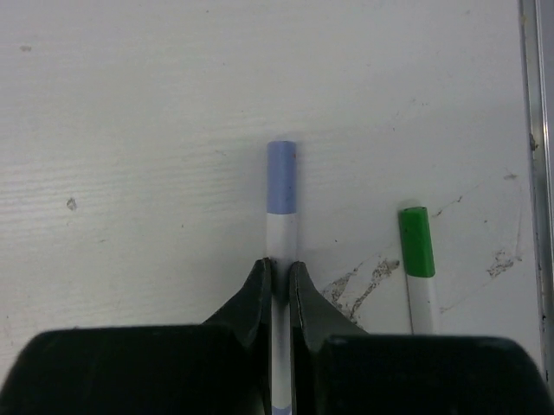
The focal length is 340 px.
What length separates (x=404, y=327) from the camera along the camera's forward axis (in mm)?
158

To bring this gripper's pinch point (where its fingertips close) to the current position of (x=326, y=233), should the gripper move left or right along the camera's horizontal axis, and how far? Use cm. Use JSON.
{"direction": "right", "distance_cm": 2.1}

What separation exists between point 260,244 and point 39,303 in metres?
0.100

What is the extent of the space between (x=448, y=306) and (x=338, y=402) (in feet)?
0.486

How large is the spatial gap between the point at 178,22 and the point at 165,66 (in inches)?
0.74

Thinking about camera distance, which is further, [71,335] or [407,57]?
[407,57]

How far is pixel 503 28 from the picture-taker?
0.152 meters

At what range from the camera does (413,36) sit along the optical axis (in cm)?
14.9

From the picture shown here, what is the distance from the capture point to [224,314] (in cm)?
8.8

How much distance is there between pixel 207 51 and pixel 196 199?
0.206 feet

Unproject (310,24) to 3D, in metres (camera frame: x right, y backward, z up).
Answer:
(0.011, -0.145, 0.081)

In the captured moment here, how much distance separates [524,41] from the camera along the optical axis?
0.507ft

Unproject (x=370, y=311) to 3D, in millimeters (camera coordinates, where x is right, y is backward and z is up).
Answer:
(40, -157, -46)

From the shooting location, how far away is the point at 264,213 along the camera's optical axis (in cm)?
15.1

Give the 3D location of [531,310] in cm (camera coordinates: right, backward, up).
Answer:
(12.2, -16.5, -4.8)

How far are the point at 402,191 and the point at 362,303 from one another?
5.4 cm

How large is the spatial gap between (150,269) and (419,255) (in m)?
0.118

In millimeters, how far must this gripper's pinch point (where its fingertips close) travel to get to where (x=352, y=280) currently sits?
36

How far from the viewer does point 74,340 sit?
34 mm

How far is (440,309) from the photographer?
0.521ft

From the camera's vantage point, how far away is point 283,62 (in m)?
0.146

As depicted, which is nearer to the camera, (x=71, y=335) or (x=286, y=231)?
(x=71, y=335)

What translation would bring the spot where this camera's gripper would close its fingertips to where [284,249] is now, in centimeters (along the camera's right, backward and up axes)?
(0.2, 0.4, 0.2)

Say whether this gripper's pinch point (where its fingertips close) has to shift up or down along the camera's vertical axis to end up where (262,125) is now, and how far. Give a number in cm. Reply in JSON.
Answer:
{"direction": "up", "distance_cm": 5.6}

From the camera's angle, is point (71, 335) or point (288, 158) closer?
point (71, 335)
